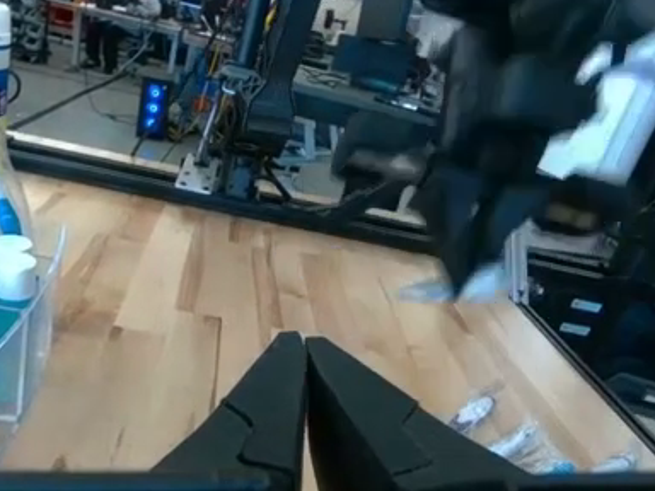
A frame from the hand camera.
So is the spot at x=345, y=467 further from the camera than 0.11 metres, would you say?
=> No.
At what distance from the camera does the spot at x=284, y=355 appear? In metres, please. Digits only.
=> 0.10
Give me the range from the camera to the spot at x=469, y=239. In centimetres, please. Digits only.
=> 32
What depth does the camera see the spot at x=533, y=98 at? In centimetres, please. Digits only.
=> 30
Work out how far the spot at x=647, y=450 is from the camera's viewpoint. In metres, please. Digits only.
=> 0.36
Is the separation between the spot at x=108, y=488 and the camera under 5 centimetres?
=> Yes.
